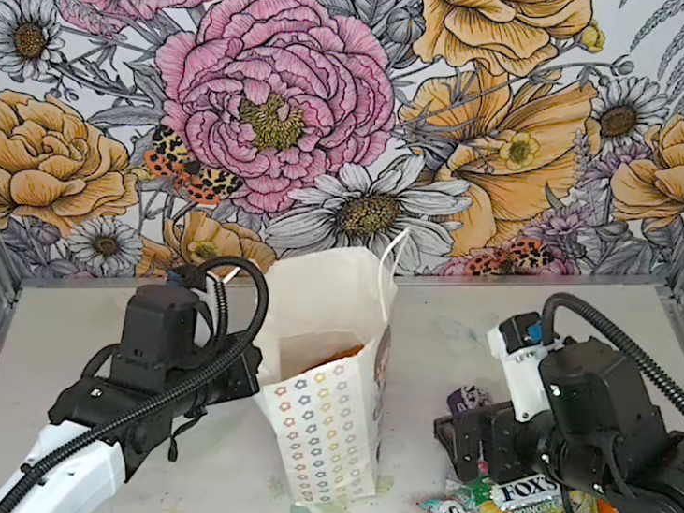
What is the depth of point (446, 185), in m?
1.124
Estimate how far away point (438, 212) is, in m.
1.172
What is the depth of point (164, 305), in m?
0.605
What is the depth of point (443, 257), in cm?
124.6
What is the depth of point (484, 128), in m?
1.051
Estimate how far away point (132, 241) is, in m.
1.213
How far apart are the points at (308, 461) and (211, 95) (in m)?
0.534
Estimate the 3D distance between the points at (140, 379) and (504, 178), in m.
0.737
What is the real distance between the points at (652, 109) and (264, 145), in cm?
57.0
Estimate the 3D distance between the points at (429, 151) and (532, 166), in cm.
16.5
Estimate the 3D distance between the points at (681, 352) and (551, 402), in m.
0.738
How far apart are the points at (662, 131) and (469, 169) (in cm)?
28.6
